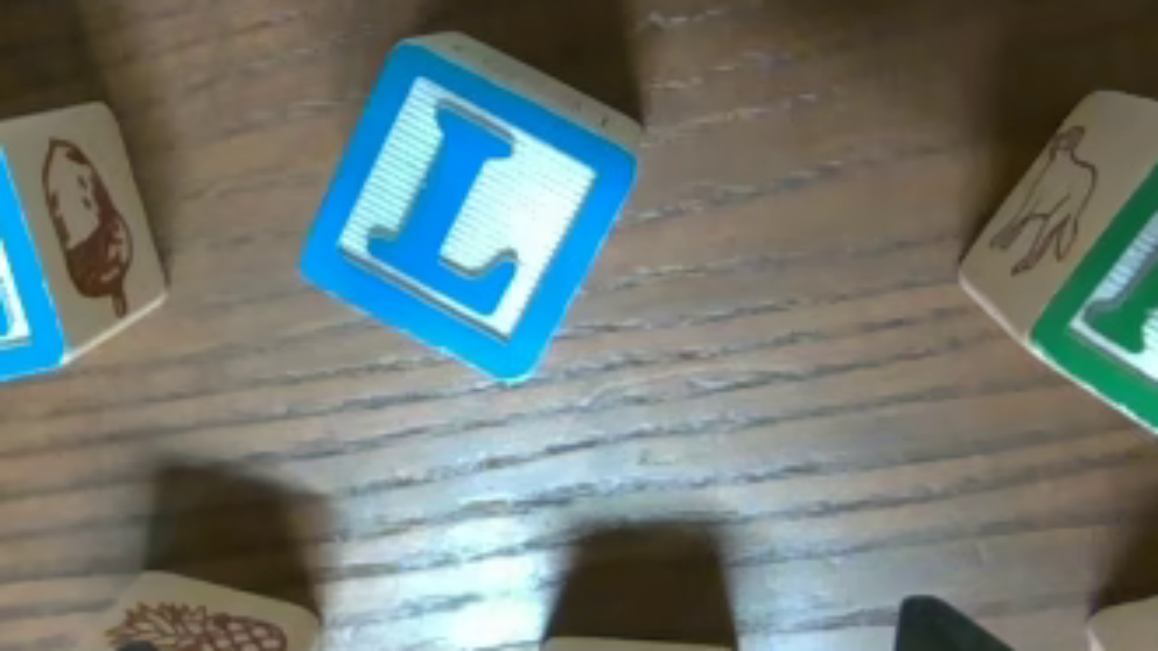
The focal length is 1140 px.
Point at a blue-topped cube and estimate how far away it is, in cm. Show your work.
Location: (484, 183)
Edges: (355, 143), (592, 262)
Apparent size = √((592 - 355)² + (262 - 143)²) = 265 px
True size ≈ 2.9 cm
Distance from the camera = focal length · true size / apparent size = 1140 · 2.9 / 265 = 12.5 cm
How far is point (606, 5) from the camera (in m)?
0.148
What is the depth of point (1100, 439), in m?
0.153
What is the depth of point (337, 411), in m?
0.168
